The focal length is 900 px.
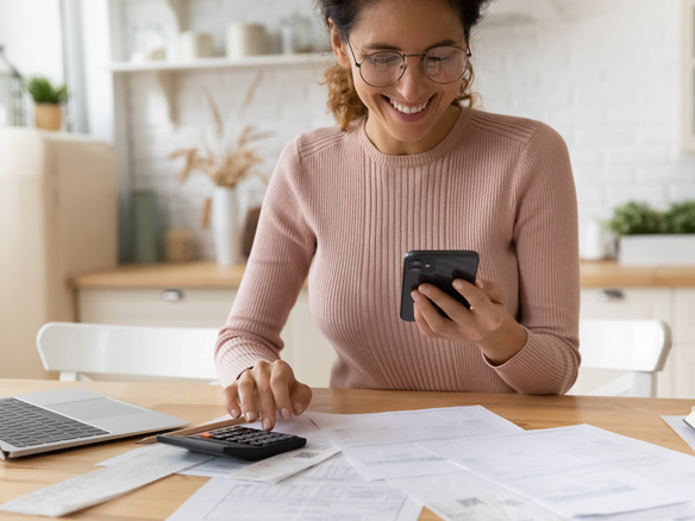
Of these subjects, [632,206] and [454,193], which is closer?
[454,193]

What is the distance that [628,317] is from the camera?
9.43 ft

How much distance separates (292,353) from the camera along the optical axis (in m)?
3.18

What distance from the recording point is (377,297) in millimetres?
1597

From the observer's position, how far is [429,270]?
117cm

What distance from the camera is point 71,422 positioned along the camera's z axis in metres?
1.25

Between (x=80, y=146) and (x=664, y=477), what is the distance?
2.93m

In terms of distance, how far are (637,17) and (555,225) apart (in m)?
2.18

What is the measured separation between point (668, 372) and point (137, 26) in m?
2.58

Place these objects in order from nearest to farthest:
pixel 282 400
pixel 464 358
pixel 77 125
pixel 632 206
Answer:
pixel 282 400 < pixel 464 358 < pixel 632 206 < pixel 77 125

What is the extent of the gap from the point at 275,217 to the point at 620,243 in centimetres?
190

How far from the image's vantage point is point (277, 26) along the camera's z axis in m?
3.73

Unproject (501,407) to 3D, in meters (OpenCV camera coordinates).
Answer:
(0.23, 0.22, 1.31)

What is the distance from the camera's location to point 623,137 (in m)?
3.42

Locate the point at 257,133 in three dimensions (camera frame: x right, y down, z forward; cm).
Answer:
(-38, -54, 381)

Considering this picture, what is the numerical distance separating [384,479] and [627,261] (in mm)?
2440

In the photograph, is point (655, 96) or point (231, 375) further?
point (655, 96)

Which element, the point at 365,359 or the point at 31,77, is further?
the point at 31,77

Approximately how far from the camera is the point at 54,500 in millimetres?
954

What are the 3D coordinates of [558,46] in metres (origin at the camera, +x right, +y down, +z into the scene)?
(0.82, -0.83, 3.45)

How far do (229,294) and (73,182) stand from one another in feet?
2.47

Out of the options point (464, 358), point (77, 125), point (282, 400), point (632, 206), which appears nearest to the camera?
point (282, 400)

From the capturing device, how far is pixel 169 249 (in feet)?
12.6
